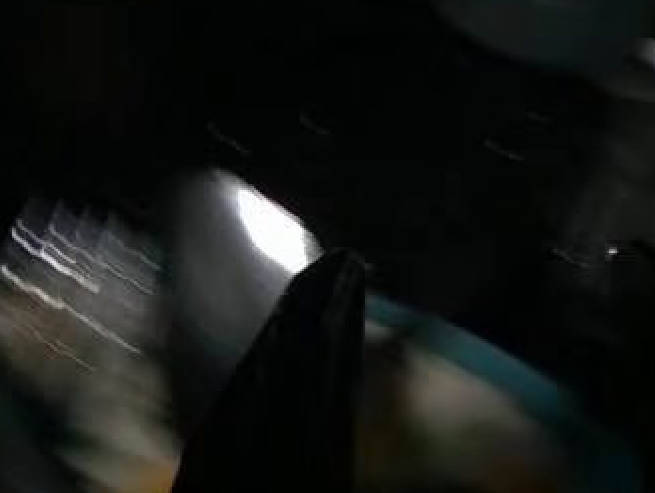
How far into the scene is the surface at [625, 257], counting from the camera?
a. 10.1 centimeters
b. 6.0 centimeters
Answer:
a.
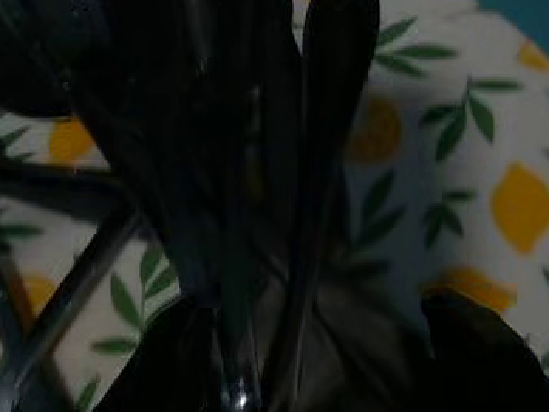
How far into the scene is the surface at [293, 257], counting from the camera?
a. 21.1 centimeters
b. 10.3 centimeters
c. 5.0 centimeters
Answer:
b.
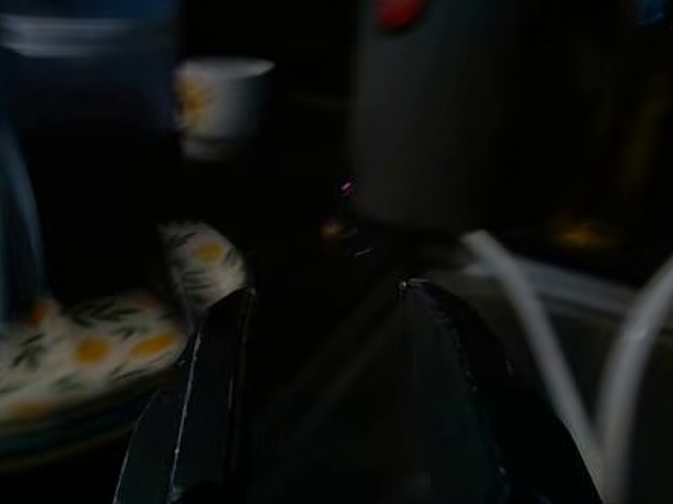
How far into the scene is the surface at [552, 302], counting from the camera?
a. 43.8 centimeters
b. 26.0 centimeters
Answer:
a.
